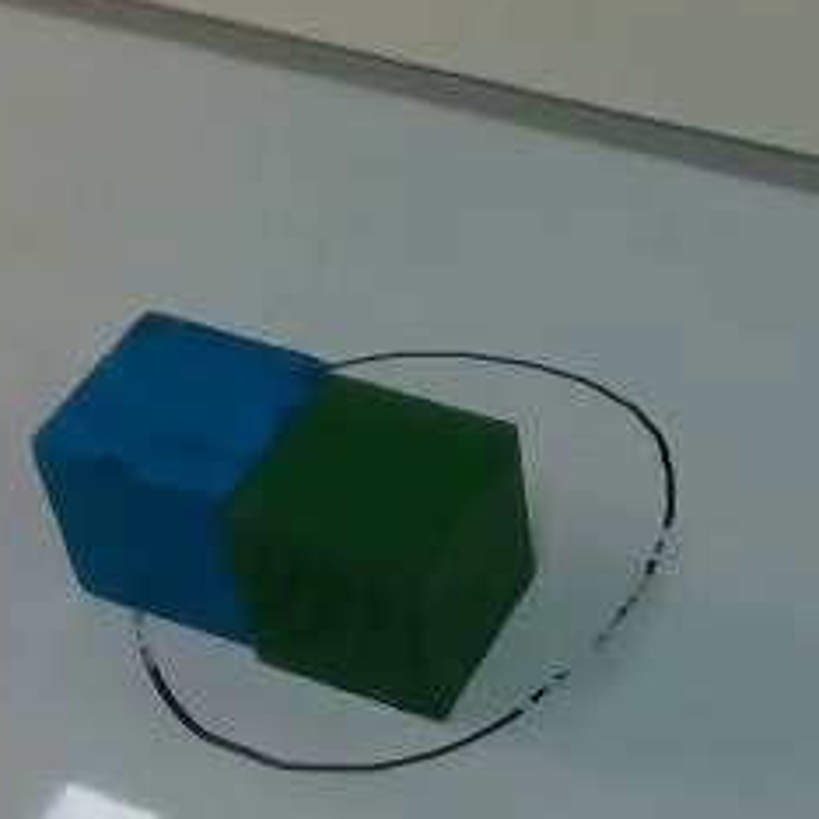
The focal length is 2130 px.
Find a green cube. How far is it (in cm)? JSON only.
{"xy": [376, 530], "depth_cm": 44.6}
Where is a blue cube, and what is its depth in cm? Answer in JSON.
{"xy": [148, 446], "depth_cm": 45.9}
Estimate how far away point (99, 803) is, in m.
0.459
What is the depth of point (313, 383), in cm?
47.2
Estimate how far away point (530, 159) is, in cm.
61.1
